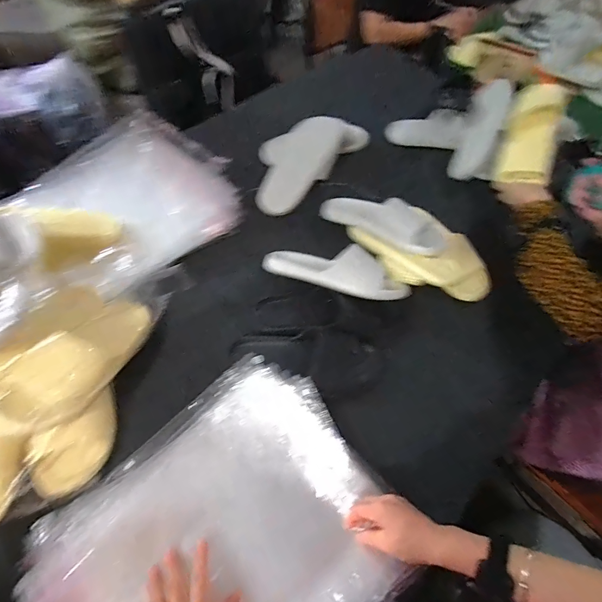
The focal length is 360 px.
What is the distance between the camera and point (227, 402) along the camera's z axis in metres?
0.54

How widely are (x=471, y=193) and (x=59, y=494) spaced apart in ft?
3.33

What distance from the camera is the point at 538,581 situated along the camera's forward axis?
36.2 centimetres

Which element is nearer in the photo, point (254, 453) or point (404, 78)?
point (254, 453)

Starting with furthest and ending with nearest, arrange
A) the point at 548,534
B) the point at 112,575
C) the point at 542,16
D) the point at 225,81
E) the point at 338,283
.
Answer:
the point at 542,16 → the point at 225,81 → the point at 548,534 → the point at 338,283 → the point at 112,575

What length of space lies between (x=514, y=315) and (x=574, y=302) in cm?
19.7

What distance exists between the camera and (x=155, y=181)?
76.2 centimetres

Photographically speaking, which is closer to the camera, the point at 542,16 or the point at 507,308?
the point at 507,308

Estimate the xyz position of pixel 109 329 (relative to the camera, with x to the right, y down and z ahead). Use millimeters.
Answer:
(-304, 45, 570)

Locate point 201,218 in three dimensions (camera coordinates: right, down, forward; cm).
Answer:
(-20.2, -16.7, 72.9)

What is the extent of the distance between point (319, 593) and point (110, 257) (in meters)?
0.61

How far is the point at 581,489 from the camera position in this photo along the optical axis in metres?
0.85

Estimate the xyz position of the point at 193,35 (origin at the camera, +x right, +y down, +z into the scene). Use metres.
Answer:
(-0.334, -0.823, 1.116)

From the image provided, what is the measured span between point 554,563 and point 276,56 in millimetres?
2405

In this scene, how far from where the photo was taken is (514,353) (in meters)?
0.87

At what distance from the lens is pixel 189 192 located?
74.6 centimetres

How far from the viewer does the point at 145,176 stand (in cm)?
76.4

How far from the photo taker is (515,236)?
78.0cm

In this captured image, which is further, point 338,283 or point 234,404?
point 338,283

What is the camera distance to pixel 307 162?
0.81 metres

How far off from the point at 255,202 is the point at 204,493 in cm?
56.1

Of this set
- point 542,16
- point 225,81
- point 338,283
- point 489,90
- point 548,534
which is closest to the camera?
point 338,283

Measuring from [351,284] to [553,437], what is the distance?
66.0cm
